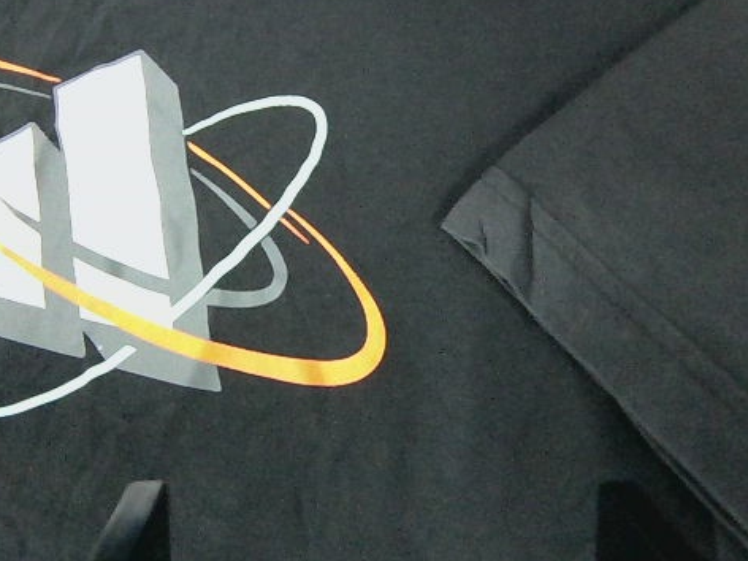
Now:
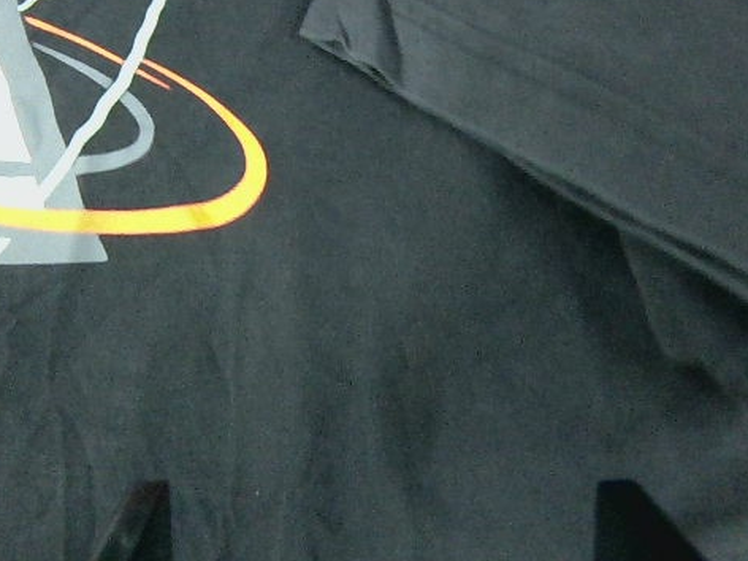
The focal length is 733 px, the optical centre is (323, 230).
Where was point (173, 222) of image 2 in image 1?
[288, 372]
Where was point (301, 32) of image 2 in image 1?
[443, 225]
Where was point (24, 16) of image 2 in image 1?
[187, 141]
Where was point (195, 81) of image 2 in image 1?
[333, 243]
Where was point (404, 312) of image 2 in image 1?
[488, 520]
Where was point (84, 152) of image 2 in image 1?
[219, 285]
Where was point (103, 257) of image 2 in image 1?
[217, 388]
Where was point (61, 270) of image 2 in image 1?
[176, 390]
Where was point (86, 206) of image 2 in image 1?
[211, 336]
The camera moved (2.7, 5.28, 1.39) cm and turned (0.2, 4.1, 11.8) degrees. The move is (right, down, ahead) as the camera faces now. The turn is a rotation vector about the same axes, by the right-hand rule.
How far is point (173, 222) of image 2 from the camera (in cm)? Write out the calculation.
Match in image 1: (288, 372)
Lens distortion: small
Without the rotation = (288, 372) rotated by (-0.2, -4.1, -11.8) degrees = (266, 385)
Parallax in y = 385 - 222 = 163 px
Pixels from centre = 385 - 230 = 155 px
Depth = (focal length * move down - pixels from centre * move ahead) / parallax = (733 * 5.28 - 155 * 1.39) / 163 = (3870.24 - 215.45) / 163 = 3654.79 / 163 = 22.4 cm
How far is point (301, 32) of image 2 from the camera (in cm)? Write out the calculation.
Match in image 1: (443, 225)
Lens distortion: small
Without the rotation = (443, 225) rotated by (-0.2, -4.1, -11.8) degrees = (387, 209)
Parallax in y = 209 - 32 = 177 px
Pixels from centre = 209 - 230 = -21 px
Depth = (focal length * move down - pixels from centre * move ahead) / parallax = (733 * 5.28 - (-21) * 1.39) / 177 = (3870.24 - (-29.19)) / 177 = 3899.43 / 177 = 22.0 cm
